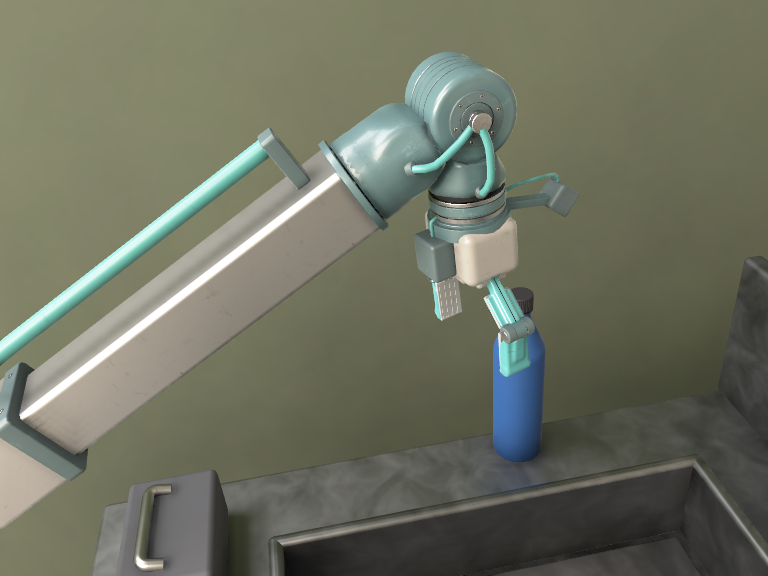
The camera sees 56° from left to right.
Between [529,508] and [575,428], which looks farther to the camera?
[575,428]

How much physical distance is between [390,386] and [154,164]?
2.353ft

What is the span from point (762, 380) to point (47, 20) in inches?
48.20

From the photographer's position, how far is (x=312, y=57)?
1246mm

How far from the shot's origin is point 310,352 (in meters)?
1.569

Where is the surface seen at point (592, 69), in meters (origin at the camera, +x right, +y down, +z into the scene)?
(0.389, -0.408, 1.346)

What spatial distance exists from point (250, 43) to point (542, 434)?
31.55 inches

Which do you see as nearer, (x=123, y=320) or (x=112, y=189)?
(x=123, y=320)

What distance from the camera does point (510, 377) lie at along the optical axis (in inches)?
39.04

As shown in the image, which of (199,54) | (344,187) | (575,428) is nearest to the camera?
(344,187)

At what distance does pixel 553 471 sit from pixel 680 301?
2.609 ft

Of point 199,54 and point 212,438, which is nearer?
point 199,54

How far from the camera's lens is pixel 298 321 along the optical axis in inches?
59.93

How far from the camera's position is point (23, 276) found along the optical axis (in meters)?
1.363

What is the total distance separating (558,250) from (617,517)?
0.737m

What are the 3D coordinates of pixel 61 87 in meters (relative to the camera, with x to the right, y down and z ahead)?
(-0.537, -0.334, 1.201)

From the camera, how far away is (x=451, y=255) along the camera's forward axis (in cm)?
59.4

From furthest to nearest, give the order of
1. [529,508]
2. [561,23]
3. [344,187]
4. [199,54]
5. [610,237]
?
[610,237], [561,23], [199,54], [529,508], [344,187]

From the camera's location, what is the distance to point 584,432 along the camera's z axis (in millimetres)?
1119

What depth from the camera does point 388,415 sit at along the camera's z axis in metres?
1.702

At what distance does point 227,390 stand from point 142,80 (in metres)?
0.685

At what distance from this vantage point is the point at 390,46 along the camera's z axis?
126.0cm

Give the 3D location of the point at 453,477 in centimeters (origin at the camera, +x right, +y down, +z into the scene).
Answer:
(10.3, 28.0, 106.4)
